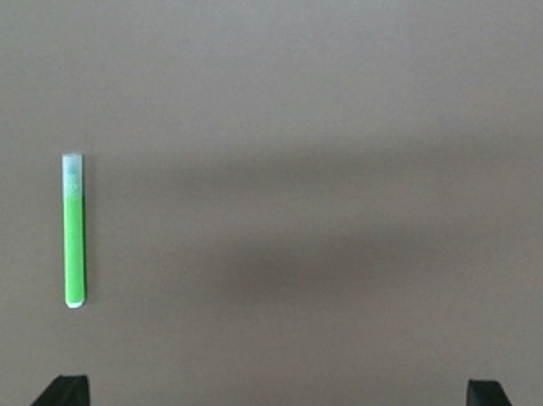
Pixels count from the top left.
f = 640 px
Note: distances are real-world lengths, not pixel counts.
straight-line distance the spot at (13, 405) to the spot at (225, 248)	9.5 inches
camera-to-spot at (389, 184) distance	20.4 inches
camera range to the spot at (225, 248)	21.4 inches
